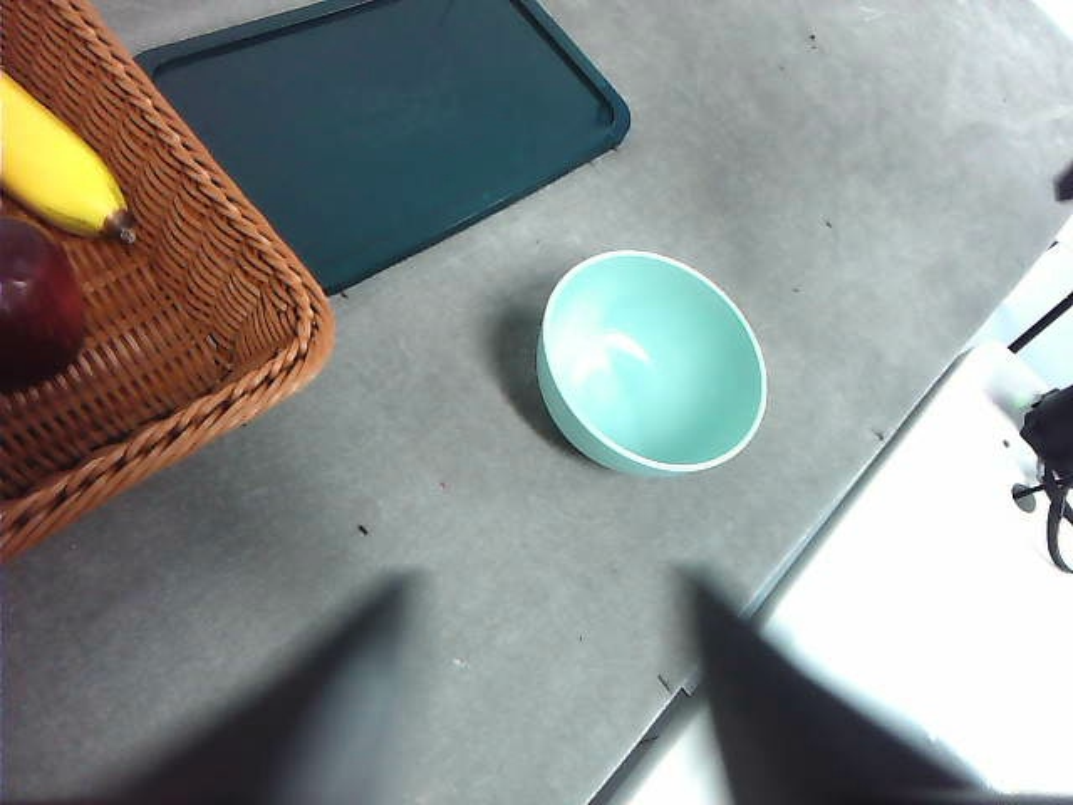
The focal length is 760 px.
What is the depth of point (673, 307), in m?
0.419
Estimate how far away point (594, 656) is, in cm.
35.6
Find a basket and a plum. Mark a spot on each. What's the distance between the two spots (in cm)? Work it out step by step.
Basket: at (186, 336), depth: about 34.2 cm
Plum: at (34, 302), depth: about 27.3 cm
Difference in the image plane: about 2.2 cm
Depth difference = 34.2 - 27.3 = 6.9 cm
Distance = sqrt(difference in the image plane^2 + depth difference^2) = sqrt(2.2^2 + 6.9^2) = 7.2 cm
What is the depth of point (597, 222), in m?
0.469
